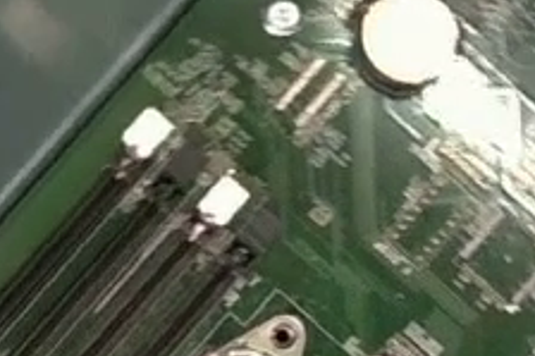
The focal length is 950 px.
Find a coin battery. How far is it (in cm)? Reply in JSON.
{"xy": [404, 32], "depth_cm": 20.2}
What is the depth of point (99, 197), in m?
0.20
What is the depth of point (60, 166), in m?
0.21
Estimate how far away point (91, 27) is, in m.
0.17
